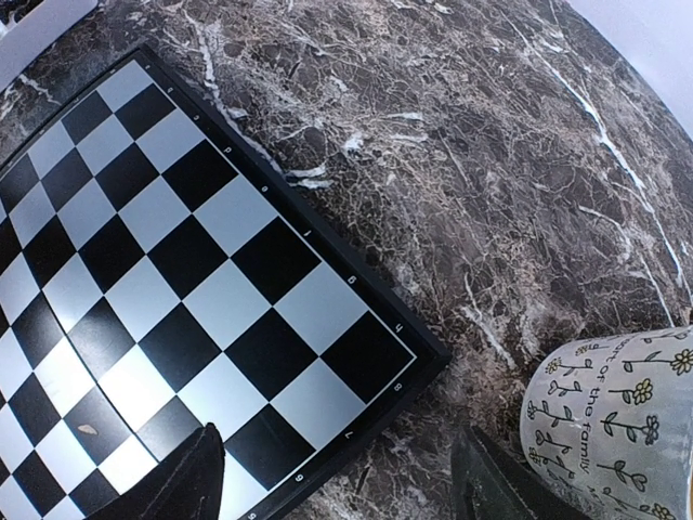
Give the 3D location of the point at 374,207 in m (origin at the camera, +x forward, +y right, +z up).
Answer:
(0.203, 0.021, 0.029)

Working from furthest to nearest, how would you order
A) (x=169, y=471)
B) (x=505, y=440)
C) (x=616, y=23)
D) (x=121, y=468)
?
1. (x=616, y=23)
2. (x=505, y=440)
3. (x=121, y=468)
4. (x=169, y=471)

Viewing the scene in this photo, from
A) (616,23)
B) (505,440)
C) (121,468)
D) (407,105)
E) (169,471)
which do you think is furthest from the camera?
(616,23)

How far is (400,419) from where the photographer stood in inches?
6.97

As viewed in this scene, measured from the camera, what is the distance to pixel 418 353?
0.556 ft

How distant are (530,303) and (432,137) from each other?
0.12 meters

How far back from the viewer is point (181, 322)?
16.4cm

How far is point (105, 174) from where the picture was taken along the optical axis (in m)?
0.18

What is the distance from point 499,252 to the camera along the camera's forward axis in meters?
0.20

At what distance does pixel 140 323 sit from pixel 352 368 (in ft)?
0.34

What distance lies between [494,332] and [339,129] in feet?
0.48

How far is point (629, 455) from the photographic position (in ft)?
0.30

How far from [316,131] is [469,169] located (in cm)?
9.6

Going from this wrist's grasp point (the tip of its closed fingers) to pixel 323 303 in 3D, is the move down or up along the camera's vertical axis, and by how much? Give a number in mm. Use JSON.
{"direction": "up", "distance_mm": 32}

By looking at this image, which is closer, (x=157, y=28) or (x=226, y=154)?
(x=226, y=154)

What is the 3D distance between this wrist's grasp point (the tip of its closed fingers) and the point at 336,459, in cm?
7.3

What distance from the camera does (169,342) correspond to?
162mm

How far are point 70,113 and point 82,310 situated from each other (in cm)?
13.3

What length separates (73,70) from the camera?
0.22 meters

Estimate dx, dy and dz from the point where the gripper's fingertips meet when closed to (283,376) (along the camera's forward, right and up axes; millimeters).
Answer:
(69, -25, -1)

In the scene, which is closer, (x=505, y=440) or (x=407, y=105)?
(x=505, y=440)

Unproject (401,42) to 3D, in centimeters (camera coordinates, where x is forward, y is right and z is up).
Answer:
(23.7, 4.7, 15.9)

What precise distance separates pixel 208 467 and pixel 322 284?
0.10 meters

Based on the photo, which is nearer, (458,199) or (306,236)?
(306,236)

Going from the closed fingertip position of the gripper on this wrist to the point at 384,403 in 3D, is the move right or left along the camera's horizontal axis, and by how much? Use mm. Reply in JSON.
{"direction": "right", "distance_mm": 22}

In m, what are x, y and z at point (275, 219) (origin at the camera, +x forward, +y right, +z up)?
(0.180, -0.030, 0.020)

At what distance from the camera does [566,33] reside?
0.865ft
